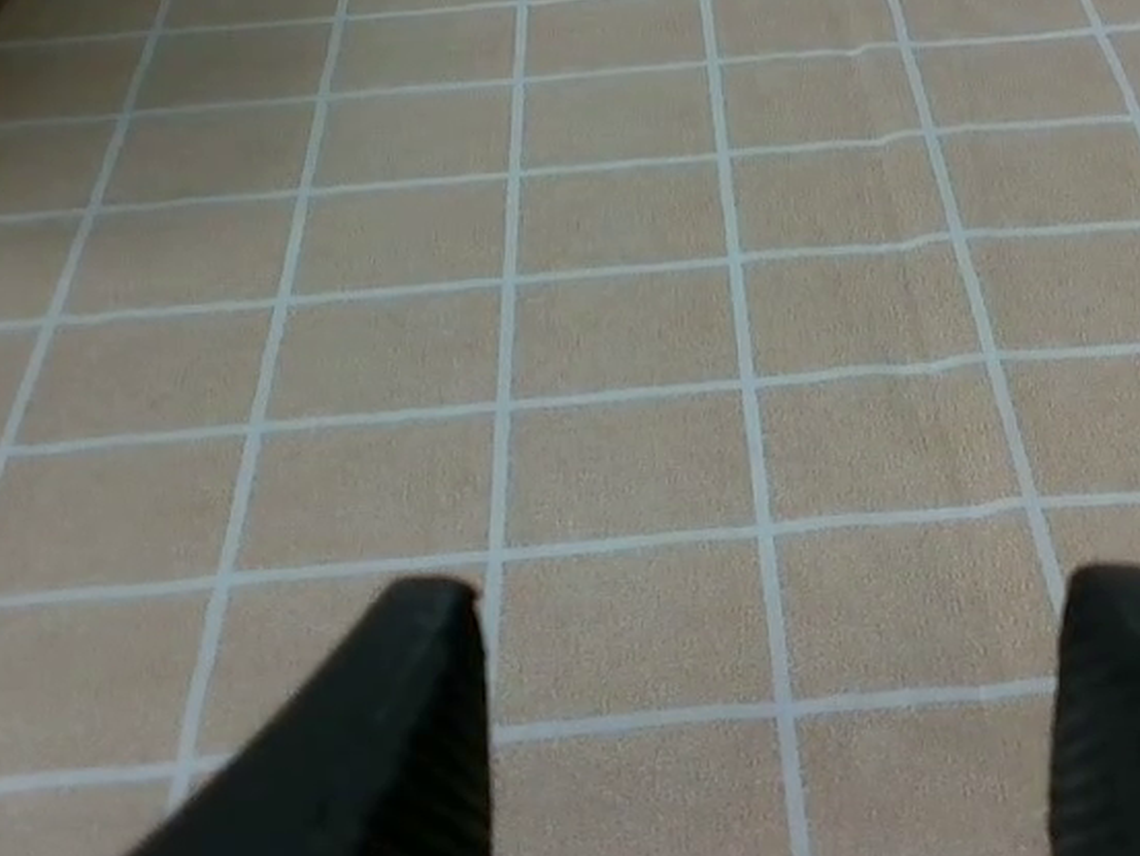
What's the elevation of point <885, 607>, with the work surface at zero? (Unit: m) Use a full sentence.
Measured up from the work surface, point <885, 607> is at 0.000 metres.
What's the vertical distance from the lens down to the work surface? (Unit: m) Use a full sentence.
The camera is 0.241 metres above the work surface.
